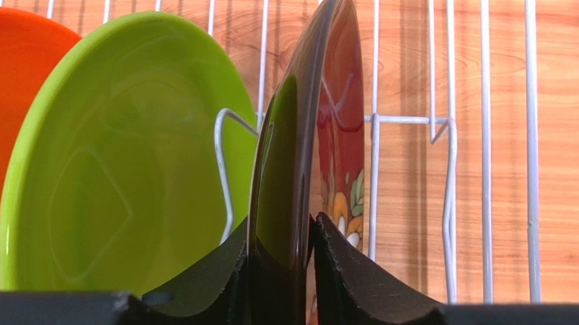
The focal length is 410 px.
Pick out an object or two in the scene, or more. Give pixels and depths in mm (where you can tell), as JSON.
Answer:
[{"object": "dark red floral plate", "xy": [325, 110]}, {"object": "lime green plate", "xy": [119, 157], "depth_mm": 129}]

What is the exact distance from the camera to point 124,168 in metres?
0.132

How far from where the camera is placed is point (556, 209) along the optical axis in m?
0.230

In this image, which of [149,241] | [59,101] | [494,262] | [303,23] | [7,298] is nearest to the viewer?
[7,298]

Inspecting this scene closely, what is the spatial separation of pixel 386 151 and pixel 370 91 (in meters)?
0.037

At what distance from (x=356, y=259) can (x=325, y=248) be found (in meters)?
0.011

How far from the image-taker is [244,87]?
0.197m

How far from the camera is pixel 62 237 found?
10.7 cm

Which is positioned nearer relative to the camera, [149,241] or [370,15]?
[149,241]

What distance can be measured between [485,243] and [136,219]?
0.620 ft

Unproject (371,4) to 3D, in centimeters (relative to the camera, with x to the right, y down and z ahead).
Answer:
(5.1, -9.7, 24.9)

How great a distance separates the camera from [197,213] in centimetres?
16.8

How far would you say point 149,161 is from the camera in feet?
0.470

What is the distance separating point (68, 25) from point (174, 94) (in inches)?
5.67

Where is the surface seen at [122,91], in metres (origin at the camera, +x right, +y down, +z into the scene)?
(-0.053, -0.022, 0.127)

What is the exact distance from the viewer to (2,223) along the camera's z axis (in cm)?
8.9

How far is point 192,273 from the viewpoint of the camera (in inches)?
3.45

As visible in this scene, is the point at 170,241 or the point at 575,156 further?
the point at 575,156
